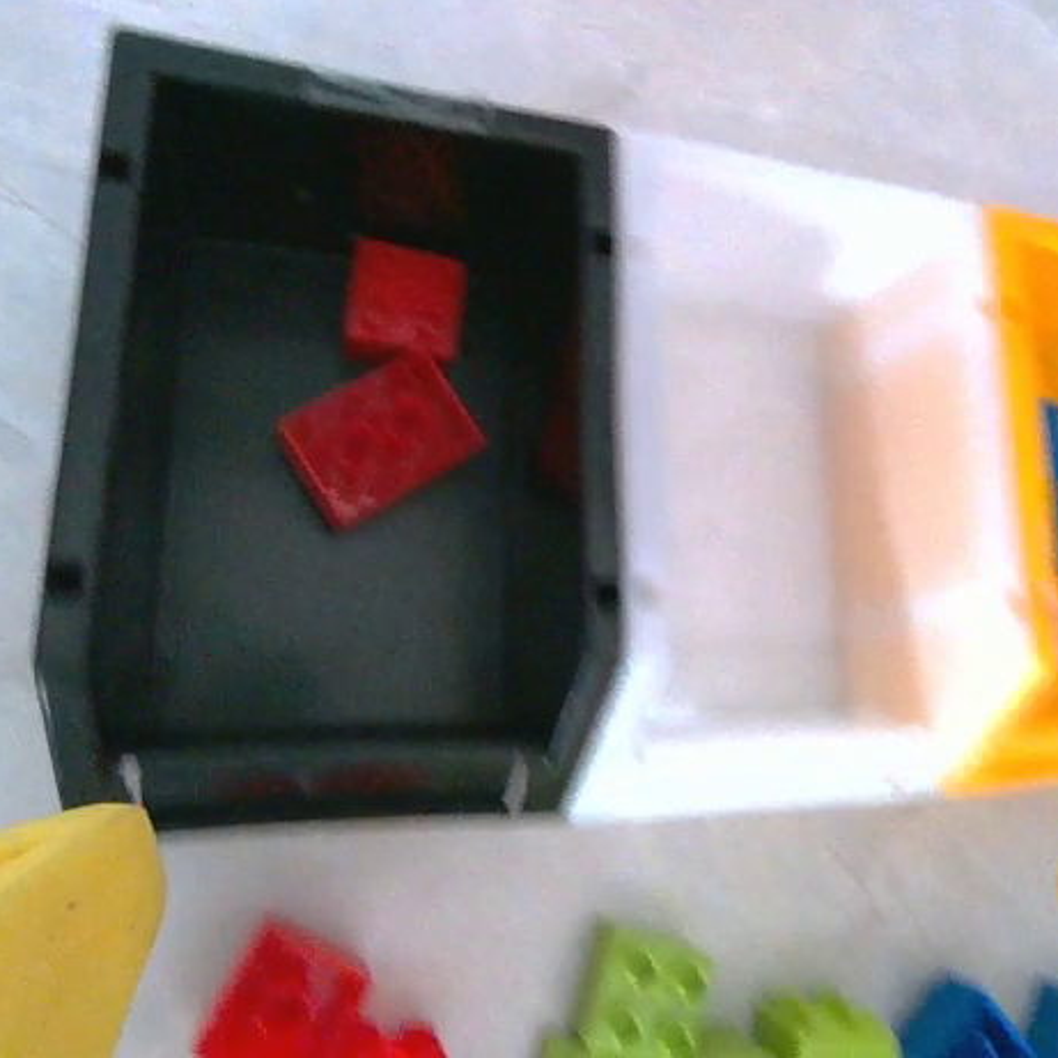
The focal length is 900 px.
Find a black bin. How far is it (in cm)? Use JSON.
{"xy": [251, 662], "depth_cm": 25.2}
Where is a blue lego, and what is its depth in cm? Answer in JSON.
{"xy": [960, 1022], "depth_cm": 28.3}
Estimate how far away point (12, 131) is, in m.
0.261
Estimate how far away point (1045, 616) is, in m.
0.251
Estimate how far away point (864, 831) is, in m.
0.309
